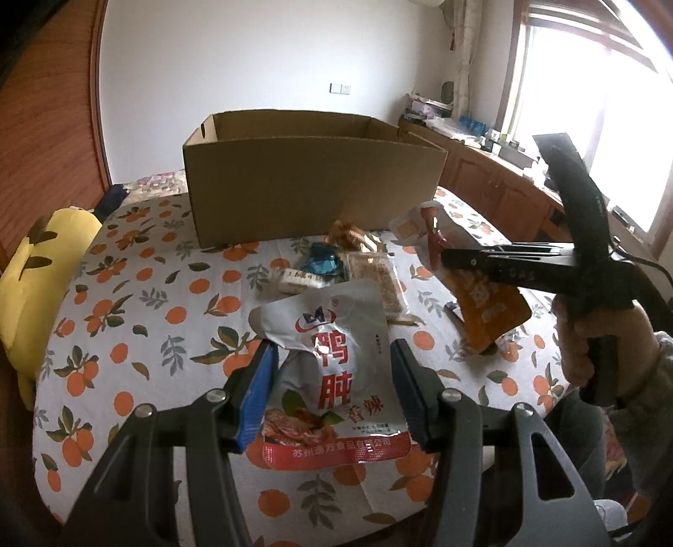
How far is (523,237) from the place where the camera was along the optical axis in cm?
114.1

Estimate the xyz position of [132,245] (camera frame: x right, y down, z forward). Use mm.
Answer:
(-260, -44, 256)

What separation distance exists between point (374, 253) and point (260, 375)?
197 mm

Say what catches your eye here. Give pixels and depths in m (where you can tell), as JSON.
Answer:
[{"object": "bright window", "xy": [589, 105]}, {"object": "silver pouch", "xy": [337, 370], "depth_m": 0.107}, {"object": "orange-print tablecloth", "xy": [139, 295], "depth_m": 0.204}]

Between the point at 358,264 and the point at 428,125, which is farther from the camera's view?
the point at 428,125

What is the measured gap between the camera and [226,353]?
181 mm

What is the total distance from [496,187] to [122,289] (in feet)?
5.474

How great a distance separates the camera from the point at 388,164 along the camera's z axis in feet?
0.872

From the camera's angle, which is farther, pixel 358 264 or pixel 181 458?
pixel 358 264

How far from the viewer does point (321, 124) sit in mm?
413

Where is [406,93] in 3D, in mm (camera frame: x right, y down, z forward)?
(630, -1623, 1770)

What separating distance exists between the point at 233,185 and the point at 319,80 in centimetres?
192.5

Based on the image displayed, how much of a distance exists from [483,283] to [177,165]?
7.005 feet

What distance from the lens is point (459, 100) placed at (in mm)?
1518

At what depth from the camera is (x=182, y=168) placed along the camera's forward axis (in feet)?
5.334

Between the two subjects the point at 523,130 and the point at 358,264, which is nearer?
the point at 358,264

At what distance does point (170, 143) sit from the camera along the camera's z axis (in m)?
1.456

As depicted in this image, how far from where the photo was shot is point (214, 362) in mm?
174
